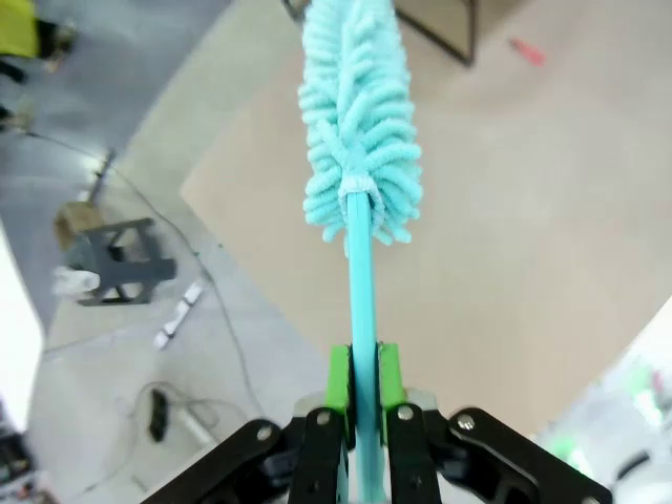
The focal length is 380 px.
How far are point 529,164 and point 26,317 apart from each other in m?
1.170

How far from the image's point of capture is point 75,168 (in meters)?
1.940

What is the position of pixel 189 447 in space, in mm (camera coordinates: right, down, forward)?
(-827, 1031, 1794)

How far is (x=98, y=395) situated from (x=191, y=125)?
180.4 cm

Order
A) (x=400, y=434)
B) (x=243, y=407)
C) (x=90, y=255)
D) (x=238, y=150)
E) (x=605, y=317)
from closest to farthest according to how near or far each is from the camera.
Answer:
(x=400, y=434) < (x=605, y=317) < (x=238, y=150) < (x=90, y=255) < (x=243, y=407)

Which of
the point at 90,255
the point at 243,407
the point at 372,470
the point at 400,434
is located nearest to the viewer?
the point at 400,434

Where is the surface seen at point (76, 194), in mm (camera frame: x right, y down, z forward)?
(-1642, -397, 1944)

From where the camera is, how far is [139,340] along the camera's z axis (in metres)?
1.821

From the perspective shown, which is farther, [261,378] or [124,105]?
[124,105]

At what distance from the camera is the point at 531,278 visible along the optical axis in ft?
1.325

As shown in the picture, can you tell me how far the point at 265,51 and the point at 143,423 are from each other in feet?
6.855

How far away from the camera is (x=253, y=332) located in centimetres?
156.7

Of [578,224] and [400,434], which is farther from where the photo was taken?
[578,224]

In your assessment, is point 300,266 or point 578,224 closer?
point 578,224

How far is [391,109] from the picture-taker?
0.159 meters

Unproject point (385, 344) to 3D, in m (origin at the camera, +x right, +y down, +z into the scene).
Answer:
(0.017, 0.033, 0.143)

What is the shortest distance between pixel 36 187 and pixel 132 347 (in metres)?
1.510

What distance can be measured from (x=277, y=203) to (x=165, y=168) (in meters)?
1.452

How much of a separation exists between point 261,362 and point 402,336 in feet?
4.050

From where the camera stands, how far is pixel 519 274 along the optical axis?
16.08 inches

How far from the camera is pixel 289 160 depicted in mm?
487

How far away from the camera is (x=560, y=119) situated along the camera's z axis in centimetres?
37.8

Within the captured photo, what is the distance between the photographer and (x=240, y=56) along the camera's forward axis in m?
1.482
